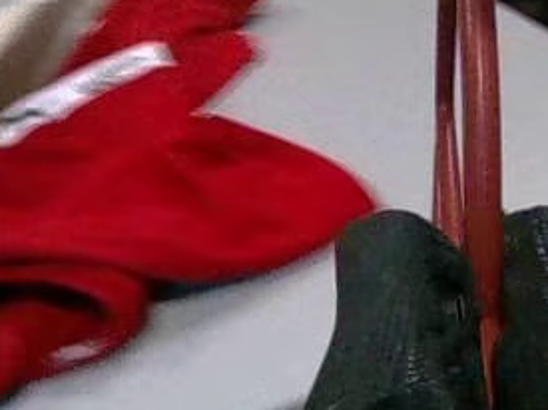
distance camera to the point at (116, 261) = 35.9 cm
distance camera to the point at (2, 237) = 36.6 cm
distance camera to the point at (56, 301) = 36.8 cm
distance camera to the point at (465, 52) = 9.0 cm
distance camera to the point at (110, 72) = 49.6 cm
distance camera to the point at (421, 365) = 6.5 cm
real distance the point at (421, 365) to the point at (110, 72) = 45.4 cm
the point at (158, 0) distance from viewpoint = 66.9 cm
